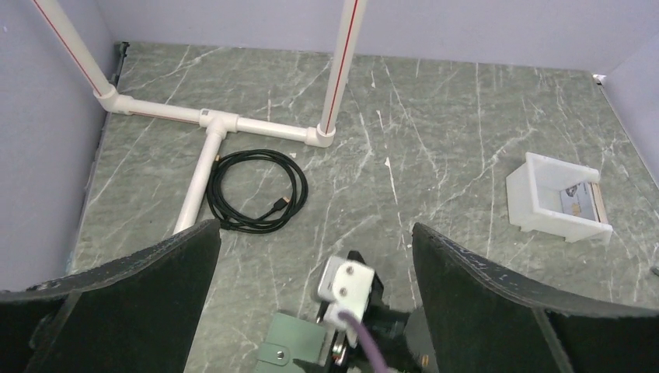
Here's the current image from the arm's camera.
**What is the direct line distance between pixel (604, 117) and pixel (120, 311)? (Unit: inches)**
Pixel (120, 311) lies at a distance from pixel (604, 117) of about 40.3 in.

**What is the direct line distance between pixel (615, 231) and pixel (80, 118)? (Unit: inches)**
Pixel (80, 118) lies at a distance from pixel (615, 231) of about 38.6 in.

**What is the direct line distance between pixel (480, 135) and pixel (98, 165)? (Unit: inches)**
Pixel (98, 165) lies at a distance from pixel (480, 135) of about 28.4 in.

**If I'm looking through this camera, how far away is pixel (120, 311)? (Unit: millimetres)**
Relative to the camera, pixel (120, 311) sits at a depth of 79 mm.

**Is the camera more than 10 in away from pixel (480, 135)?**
Yep.

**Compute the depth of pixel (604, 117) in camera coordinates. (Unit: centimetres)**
From where the picture was taken, pixel (604, 117) is about 79.0 cm away.

